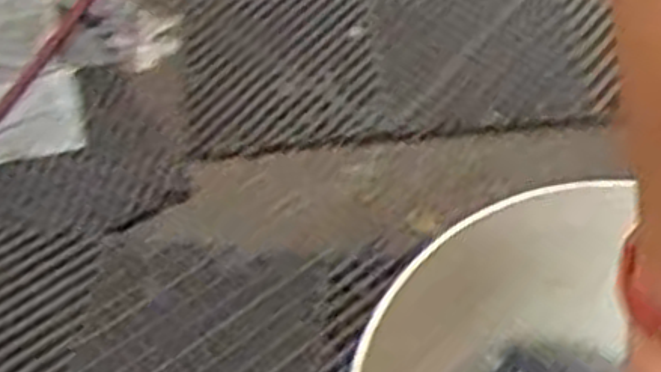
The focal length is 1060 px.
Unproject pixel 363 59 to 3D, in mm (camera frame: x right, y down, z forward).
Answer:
(34, -131, 1092)

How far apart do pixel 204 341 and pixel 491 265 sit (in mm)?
291

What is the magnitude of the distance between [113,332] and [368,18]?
1.410ft

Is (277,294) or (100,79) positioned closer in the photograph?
(277,294)

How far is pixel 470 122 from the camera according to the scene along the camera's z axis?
41.26 inches

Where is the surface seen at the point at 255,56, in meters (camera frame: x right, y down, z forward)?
(-0.079, -0.136, 1.113)

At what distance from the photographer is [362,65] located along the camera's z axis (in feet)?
3.568

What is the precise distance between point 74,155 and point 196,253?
0.560ft

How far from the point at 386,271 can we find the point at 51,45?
1.416 ft

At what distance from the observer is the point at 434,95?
1.065 m

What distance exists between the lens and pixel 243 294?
3.068ft

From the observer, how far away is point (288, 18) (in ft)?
3.710

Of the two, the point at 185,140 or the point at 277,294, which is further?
the point at 185,140

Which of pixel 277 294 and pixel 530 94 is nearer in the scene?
pixel 277 294

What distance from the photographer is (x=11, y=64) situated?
1094mm

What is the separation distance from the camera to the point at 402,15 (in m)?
1.119

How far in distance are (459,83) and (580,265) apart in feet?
1.204

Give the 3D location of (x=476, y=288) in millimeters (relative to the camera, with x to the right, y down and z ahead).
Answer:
(101, 71, 732)

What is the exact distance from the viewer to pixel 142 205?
100.3 centimetres

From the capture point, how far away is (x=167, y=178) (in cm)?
101.8

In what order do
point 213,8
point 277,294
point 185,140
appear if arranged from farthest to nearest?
point 213,8 → point 185,140 → point 277,294

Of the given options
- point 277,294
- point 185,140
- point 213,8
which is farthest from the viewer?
point 213,8

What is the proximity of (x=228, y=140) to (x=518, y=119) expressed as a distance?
0.949 ft
